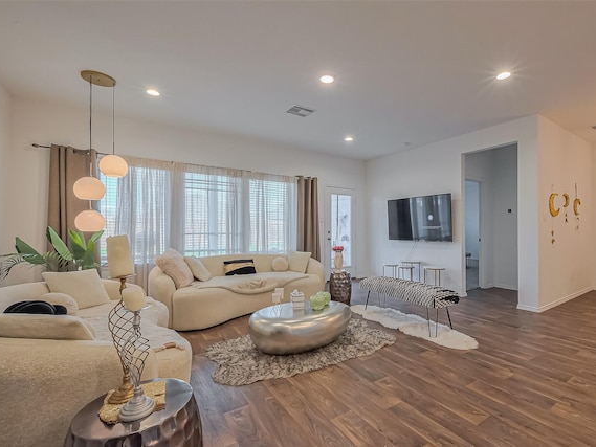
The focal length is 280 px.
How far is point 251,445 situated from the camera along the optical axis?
1651mm

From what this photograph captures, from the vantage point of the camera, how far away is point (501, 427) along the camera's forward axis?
171cm

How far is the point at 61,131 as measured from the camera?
390 centimetres

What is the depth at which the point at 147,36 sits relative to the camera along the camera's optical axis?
239 cm

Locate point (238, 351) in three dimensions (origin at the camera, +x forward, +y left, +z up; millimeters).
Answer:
(2849, 586, -1271)

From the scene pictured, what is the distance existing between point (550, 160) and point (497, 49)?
8.99 feet

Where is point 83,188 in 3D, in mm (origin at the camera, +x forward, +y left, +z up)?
(3205, 2341, 379)

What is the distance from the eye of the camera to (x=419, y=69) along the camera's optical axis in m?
2.81

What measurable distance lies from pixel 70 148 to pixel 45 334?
335 cm

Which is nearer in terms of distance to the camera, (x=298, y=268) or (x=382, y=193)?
(x=298, y=268)

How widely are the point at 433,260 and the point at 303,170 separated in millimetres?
3146

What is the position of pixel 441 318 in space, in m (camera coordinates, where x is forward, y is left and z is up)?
(3.77, -1.96, -1.29)

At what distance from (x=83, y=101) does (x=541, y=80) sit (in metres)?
5.39

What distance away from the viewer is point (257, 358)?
8.82ft

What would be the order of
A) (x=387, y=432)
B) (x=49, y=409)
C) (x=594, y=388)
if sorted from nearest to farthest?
(x=49, y=409) < (x=387, y=432) < (x=594, y=388)

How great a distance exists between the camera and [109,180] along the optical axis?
417 cm

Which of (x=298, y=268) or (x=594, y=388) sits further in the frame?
(x=298, y=268)

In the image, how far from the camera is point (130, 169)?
4.26 metres

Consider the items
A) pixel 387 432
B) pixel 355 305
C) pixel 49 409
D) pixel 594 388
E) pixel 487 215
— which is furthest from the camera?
pixel 487 215

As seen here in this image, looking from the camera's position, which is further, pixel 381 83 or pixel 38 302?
pixel 381 83

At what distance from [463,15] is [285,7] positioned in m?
1.32

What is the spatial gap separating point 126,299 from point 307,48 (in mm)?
2394

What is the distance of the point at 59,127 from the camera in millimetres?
3890
